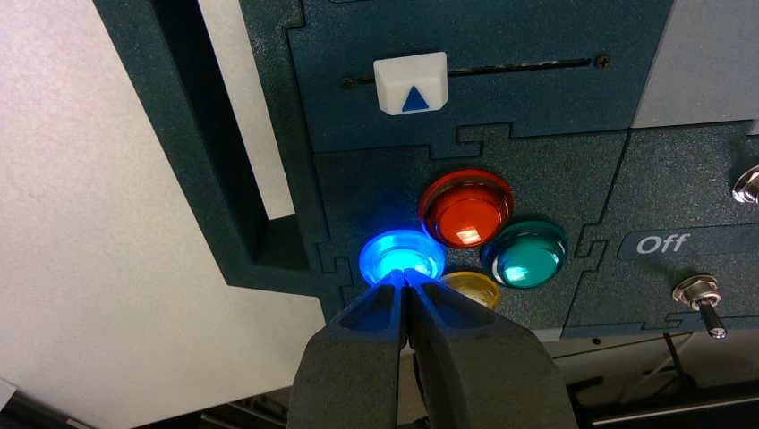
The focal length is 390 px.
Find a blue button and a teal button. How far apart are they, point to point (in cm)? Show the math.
Blue button: pixel (402, 256), depth ≈ 14.2 cm
Teal button: pixel (525, 254), depth ≈ 14.2 cm
Offset in the image plane ≈ 4.5 cm
Depth offset = 14.2 − 14.2 = 0.0 cm
Total distance = √(offset in the image plane² + depth offset²) = √(4.5² + 0.0²) = 4.5 cm
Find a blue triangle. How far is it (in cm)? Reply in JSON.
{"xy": [415, 103], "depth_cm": 9.9}
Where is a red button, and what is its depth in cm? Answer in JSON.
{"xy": [466, 208], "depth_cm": 12.8}
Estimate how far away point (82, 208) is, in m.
0.248
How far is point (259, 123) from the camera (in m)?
0.214
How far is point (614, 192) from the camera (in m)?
0.134
